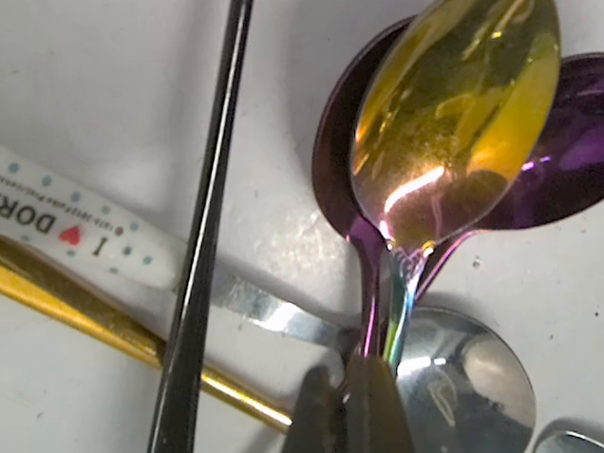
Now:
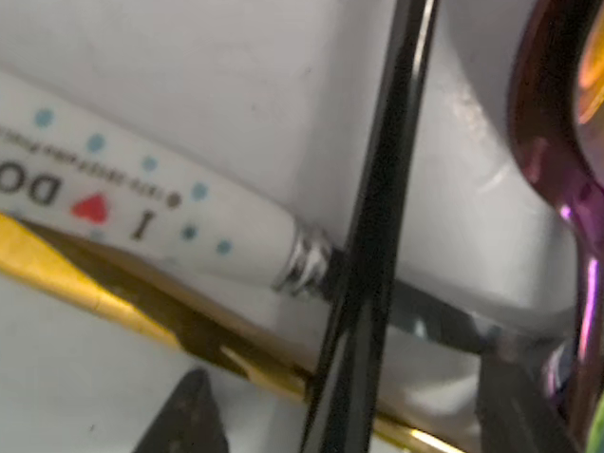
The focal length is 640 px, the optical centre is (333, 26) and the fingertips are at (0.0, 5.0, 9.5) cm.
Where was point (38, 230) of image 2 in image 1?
[31, 256]
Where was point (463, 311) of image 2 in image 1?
[302, 313]
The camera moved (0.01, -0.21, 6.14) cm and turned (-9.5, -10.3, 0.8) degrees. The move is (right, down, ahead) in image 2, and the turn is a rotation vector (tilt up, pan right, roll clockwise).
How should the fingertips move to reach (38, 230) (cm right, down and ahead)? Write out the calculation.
Match in image 1: (31, 256)
Lens distortion: small
Without the rotation = (31, 256) rotated by (9.5, 10.3, -0.8) degrees = (174, 134)
Shift in x = 174 - 38 = 136 px
Pixels from centre = 174 - 333 = -159 px
Depth = (focal length · move right - pixels from centre · move ahead) / shift = (640 · 0.01 - (-159) · 6.14) / 136 = (6.4 - (-976.26)) / 136 = 982.66 / 136 = 7.2 cm
Right of the camera = (x - centre x) · depth / focal length = (38 - 333) · 7.2 / 640 = -3.3 cm
Down from the camera = (y - centre y) · depth / focal length = (230 - 26) · 7.2 / 640 = 2.3 cm
From the fingertips = (right, down, depth) - fingertips = (-3.3, 2.3, 7.2) - (0.0, 5.0, 9.5) = (-3.3, -2.7, -2.3) cm
Is that point where the fingertips would close? no
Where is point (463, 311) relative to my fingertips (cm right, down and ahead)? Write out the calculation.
Match in image 1: (302, 313)
Lens distortion: small
Without the rotation = (302, 313) rotated by (9.5, 10.3, -0.8) degrees = (419, 194)
Shift in y = 194 - 311 = -117 px
Pixels from centre = 194 - 26 = 168 px
Depth = (focal length · move down - pixels from centre · move ahead) / shift = (640 · (-0.21) - 168 · 6.14) / (-117) = (-134.4 - 1031.52) / (-117) = -1165.92 / (-117) = 10.0 cm
Right of the camera ≈ 2.0 cm
Down from the camera ≈ 4.1 cm
From the fingertips = (right, down, depth) - fingertips = (2.0, 4.1, 10.0) - (0.0, 5.0, 9.5) = (2.0, -0.9, 0.5) cm
Is that point where the fingertips would close? maybe
